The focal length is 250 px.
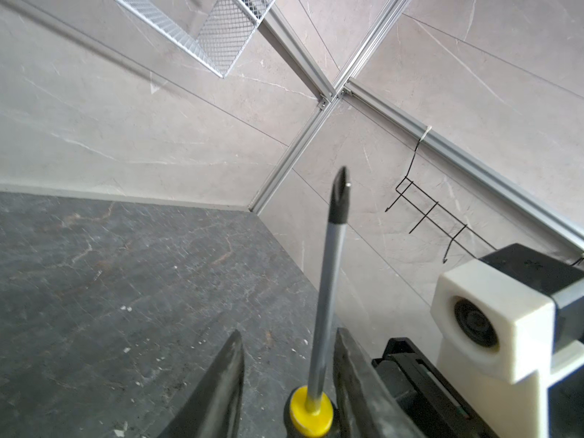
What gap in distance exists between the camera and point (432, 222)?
0.630 metres

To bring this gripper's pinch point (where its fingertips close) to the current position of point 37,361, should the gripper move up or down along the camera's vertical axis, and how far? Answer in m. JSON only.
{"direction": "down", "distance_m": 0.081}

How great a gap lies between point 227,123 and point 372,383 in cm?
59.0

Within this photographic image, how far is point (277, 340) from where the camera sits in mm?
467

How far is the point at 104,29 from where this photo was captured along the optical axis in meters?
0.326

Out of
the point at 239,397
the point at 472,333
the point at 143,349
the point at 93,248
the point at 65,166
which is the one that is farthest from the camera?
the point at 65,166

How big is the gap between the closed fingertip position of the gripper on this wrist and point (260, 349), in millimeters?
369

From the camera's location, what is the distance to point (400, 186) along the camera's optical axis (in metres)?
0.671

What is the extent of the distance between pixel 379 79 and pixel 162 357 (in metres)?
0.779

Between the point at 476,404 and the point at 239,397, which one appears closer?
the point at 239,397

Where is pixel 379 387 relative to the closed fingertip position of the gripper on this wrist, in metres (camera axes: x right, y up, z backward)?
(0.023, 0.008, 0.034)

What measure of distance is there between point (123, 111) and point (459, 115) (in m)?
0.728

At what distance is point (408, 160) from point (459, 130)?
127 mm

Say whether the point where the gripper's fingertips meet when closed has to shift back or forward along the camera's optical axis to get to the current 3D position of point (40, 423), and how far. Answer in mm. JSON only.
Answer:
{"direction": "forward", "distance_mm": 118}

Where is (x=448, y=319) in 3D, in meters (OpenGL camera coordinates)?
(0.068, -0.041, -0.108)

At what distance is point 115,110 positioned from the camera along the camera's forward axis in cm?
39.6

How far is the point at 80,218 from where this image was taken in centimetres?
38.0

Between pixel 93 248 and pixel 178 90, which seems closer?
pixel 93 248

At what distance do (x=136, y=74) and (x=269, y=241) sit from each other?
1.605ft

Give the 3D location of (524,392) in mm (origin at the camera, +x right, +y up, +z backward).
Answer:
(94, -66, -103)

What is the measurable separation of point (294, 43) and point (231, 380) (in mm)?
611

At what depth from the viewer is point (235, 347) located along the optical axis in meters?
0.084

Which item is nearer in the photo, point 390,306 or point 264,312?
point 264,312

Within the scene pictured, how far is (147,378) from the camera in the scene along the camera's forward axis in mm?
289

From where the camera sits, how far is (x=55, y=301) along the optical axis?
0.925ft

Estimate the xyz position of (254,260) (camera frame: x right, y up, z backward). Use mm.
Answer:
(-93, -95, -619)

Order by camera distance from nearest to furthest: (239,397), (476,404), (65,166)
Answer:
(239,397) → (476,404) → (65,166)
